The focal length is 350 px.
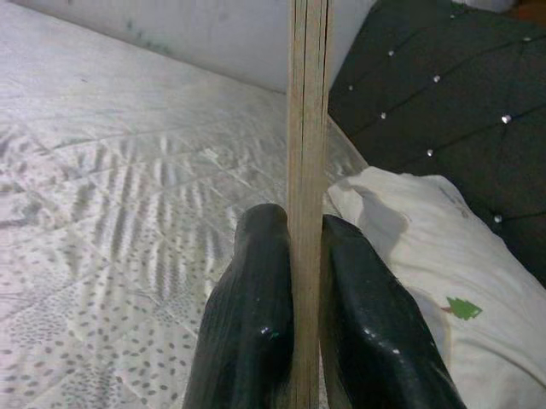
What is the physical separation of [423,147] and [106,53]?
105.0 cm

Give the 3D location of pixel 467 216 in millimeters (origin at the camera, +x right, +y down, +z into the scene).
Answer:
(406, 24, 749)

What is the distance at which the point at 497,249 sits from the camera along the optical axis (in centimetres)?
67.2

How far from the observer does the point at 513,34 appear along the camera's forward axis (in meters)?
0.91

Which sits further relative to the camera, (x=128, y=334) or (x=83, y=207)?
(x=83, y=207)

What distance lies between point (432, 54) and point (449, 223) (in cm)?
65.2

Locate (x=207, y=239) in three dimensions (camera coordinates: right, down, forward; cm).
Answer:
(-12.9, 6.2, 62.5)

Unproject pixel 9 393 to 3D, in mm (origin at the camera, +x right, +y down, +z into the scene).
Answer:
(-267, 187, 344)

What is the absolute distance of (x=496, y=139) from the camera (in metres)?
0.87

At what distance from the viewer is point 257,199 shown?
0.79 meters

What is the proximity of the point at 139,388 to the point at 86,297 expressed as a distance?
139mm

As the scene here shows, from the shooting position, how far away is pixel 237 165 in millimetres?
878

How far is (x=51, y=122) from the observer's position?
0.71 metres

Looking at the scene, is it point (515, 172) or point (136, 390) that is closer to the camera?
point (136, 390)

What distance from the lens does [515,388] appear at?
1.608 ft

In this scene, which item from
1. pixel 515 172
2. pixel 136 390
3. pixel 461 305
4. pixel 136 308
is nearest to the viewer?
pixel 136 390

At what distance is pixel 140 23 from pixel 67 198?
0.97m

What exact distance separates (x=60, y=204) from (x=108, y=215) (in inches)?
2.89

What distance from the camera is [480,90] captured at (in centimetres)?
92.6

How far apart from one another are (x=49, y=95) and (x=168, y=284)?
1.893 feet

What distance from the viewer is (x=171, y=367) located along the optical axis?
422mm

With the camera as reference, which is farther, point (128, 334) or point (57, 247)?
point (57, 247)

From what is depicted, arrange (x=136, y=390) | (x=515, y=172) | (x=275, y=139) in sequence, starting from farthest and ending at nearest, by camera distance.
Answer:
(x=275, y=139)
(x=515, y=172)
(x=136, y=390)
